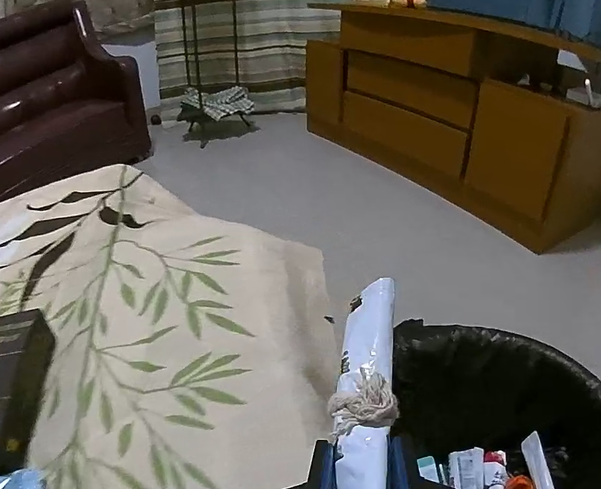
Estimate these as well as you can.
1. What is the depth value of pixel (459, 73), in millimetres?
1247 millimetres.
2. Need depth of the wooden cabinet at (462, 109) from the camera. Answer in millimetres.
1325 millimetres, roughly.
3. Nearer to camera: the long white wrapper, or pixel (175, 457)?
The long white wrapper is in front.
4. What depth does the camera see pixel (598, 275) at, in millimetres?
About 1162 millimetres from the camera.
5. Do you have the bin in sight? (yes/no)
Yes
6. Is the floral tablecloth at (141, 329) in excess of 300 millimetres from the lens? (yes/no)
No
